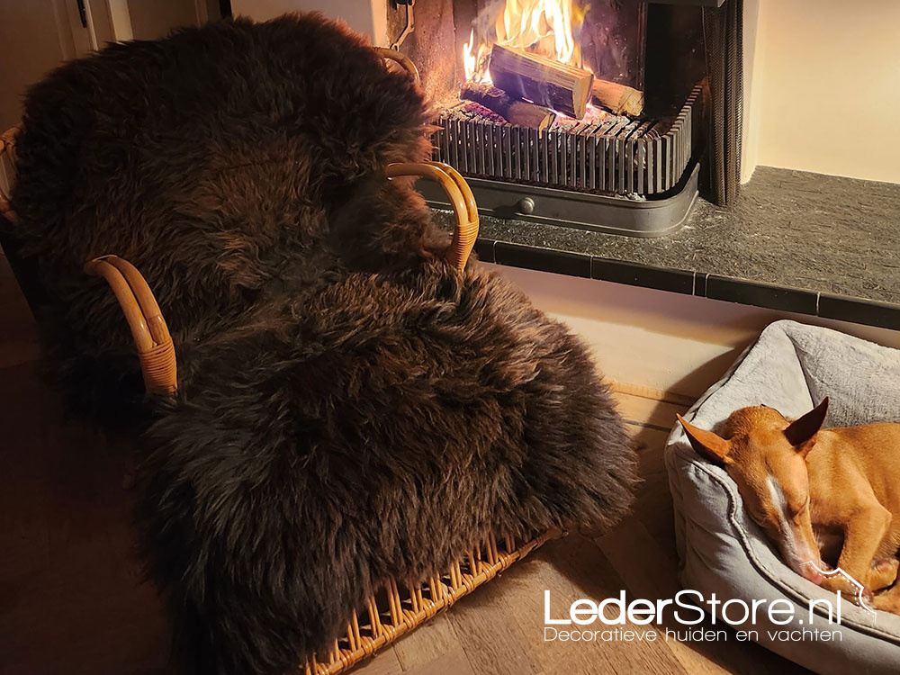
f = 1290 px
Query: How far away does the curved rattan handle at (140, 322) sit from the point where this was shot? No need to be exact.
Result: 1.9 m
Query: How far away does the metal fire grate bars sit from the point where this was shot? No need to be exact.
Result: 2.6 m
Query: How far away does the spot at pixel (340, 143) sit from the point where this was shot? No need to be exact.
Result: 2.3 m
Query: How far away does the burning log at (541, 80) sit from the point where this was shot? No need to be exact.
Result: 2.7 m
